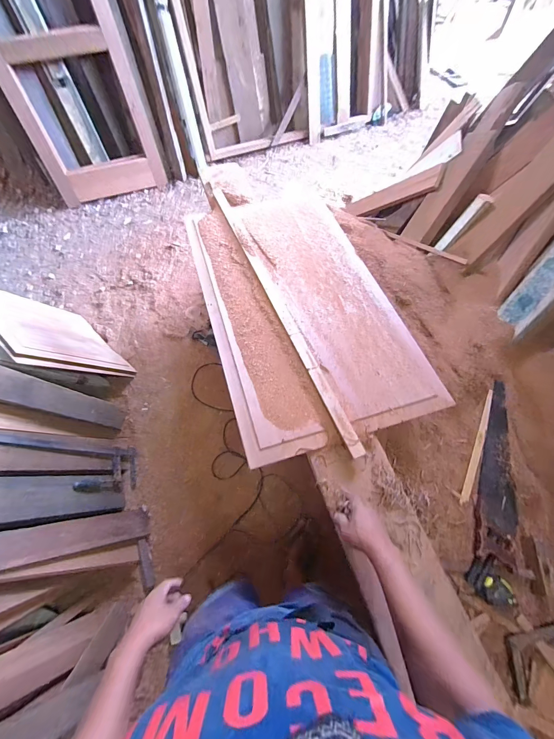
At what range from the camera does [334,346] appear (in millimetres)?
993

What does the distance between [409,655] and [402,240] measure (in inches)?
54.96

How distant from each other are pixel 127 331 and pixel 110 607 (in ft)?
4.52

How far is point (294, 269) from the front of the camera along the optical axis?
1161 millimetres

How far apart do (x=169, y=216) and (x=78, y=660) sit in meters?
2.62

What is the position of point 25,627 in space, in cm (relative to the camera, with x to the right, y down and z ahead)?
(-95.9, 98.3, 118.2)

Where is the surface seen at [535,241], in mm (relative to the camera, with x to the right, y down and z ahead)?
(915, -454, 1100)

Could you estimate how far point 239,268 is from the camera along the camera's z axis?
1.16m

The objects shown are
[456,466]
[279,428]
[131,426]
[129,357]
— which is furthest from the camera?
[129,357]

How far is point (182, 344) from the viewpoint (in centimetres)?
182.6

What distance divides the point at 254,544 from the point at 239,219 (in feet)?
4.67

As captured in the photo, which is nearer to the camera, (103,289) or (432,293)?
(432,293)

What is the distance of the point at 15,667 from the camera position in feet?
3.15

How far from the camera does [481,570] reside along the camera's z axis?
2.737 feet

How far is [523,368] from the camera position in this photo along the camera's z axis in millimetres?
1113

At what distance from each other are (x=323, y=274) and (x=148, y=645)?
1.09 metres

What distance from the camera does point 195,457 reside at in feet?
5.11

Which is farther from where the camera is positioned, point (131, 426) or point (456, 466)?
point (131, 426)

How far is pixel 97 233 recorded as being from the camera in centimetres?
239.9

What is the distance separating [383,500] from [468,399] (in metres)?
0.51

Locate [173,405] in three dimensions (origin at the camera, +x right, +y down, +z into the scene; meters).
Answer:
(-0.565, 0.198, 1.698)

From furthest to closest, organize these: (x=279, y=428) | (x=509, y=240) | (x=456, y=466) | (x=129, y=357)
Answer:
1. (x=129, y=357)
2. (x=509, y=240)
3. (x=456, y=466)
4. (x=279, y=428)

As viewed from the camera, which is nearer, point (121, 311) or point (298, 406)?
point (298, 406)
